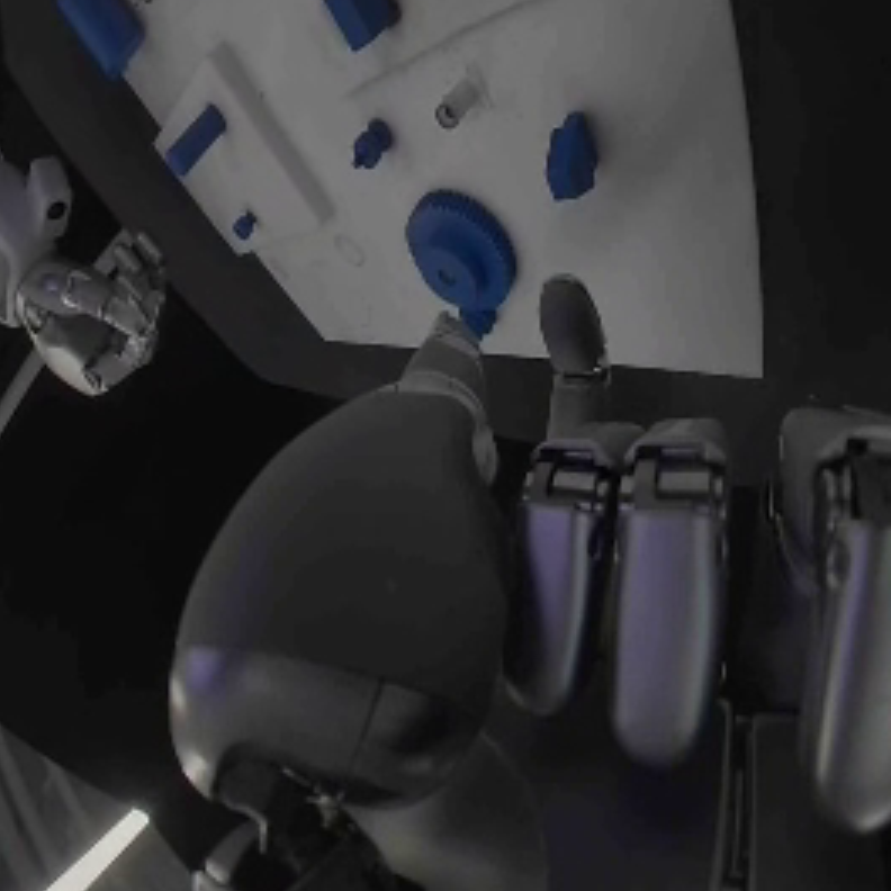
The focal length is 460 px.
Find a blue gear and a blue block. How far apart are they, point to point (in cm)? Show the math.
Blue gear: at (457, 244), depth ≈ 21.6 cm
Blue block: at (362, 5), depth ≈ 13.5 cm
Difference across the image ≈ 5.9 cm
Depth difference = 21.6 - 13.5 = 8.1 cm
Total distance = √(difference across the image² + depth difference²) = √(5.9² + 8.1²) = 10.0 cm
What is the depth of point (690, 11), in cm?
11.3
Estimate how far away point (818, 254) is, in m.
0.15
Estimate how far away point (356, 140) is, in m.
0.20
